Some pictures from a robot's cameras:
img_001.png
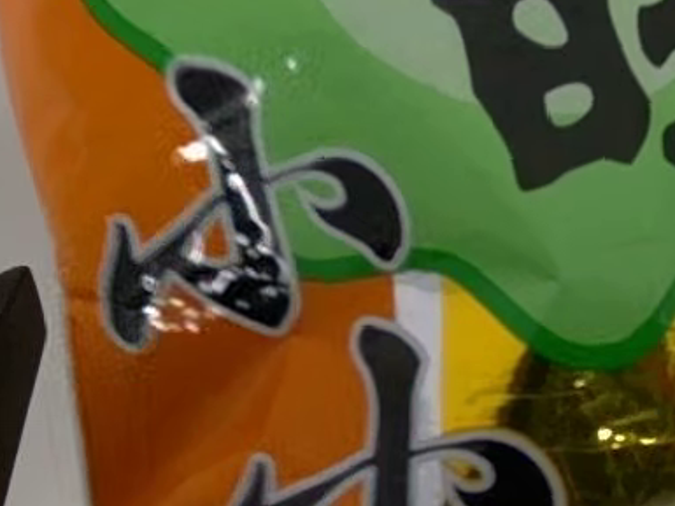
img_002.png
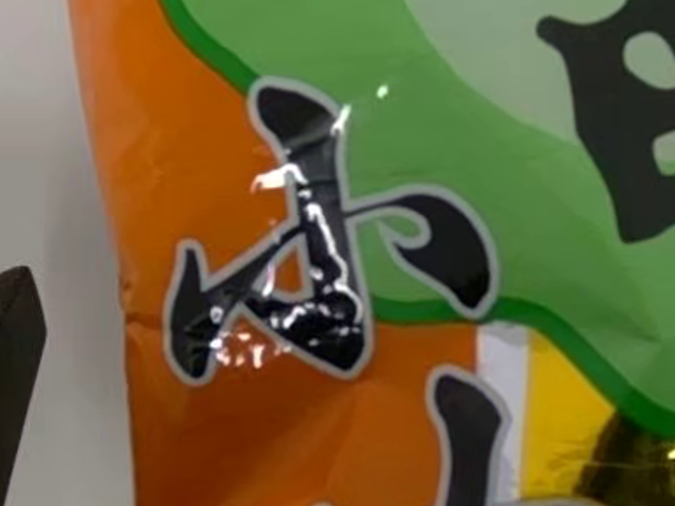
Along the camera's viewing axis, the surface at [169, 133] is 0.096 m out.
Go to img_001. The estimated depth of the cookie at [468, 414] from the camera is 0.090 m.
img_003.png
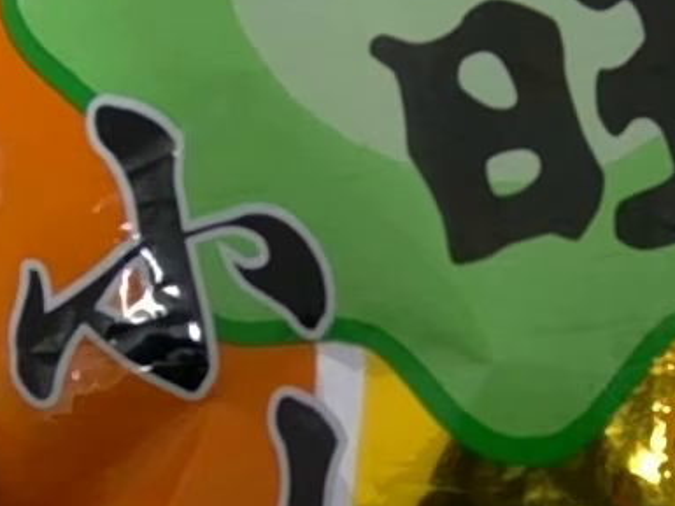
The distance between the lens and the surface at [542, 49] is 0.088 m.
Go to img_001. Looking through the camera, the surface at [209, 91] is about 0.097 m away.
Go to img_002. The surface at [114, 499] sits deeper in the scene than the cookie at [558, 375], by 0.051 m.
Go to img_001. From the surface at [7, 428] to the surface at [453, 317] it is 0.047 m.
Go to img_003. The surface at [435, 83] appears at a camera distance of 0.087 m.
